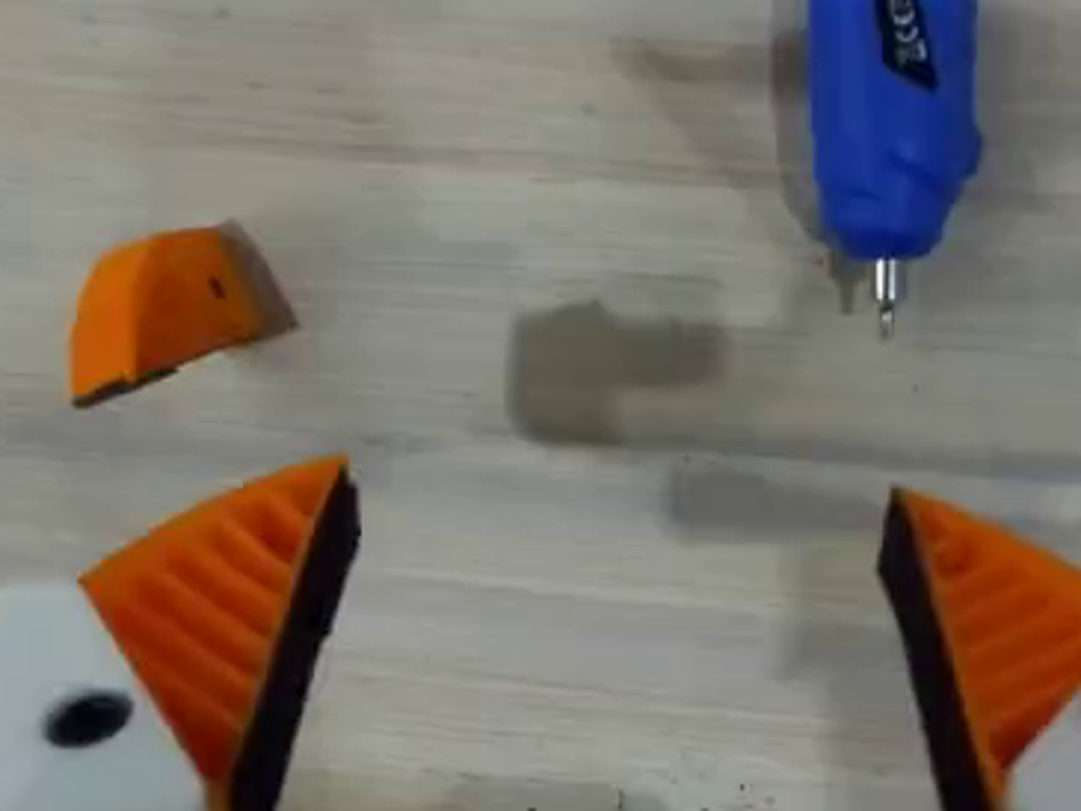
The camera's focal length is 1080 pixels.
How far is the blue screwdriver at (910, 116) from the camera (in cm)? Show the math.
True span: about 4.4 cm
Edge pixels: (812, 116), (972, 116)
Span in pixels = 972 - 812 = 160 px
Distance from the camera = focal length * true span / span in pixels = 1080 * 4.4 / 160 = 29.7 cm
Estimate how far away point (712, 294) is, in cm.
35.8
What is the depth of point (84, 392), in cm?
29.5
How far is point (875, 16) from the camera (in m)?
0.295
